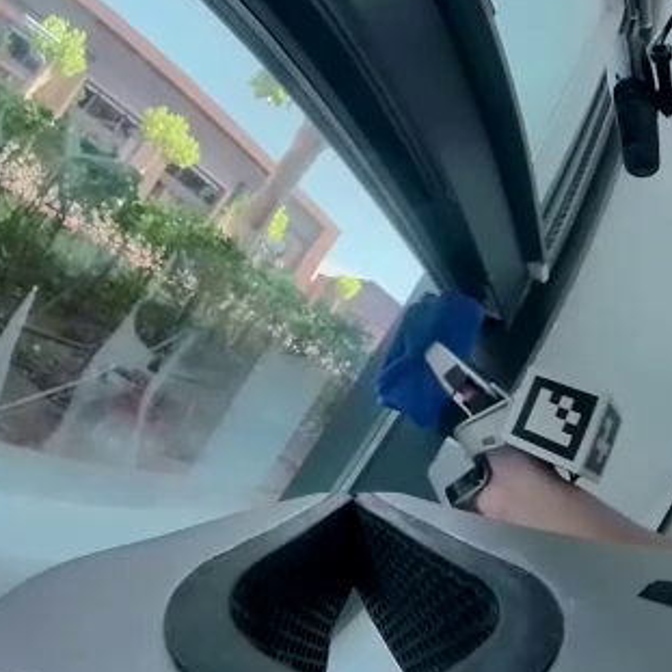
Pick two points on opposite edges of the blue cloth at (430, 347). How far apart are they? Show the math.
Physical size ≈ 14.4 cm
Edges: (401, 412), (456, 292)
Size in pixels = √((456 − 401)² + (412 − 292)²) = 132 px
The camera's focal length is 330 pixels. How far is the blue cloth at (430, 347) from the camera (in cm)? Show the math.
Depth = focal length × physical size ÷ size in pixels = 330 × 14.4 ÷ 132 = 36.0 cm
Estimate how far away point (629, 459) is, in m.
0.30
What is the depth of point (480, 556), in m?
0.06
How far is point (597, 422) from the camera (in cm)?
19.0
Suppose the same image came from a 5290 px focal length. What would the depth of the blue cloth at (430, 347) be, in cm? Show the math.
Depth = focal length × physical size ÷ size in pixels = 5290 × 14.4 ÷ 132 = 577.1 cm
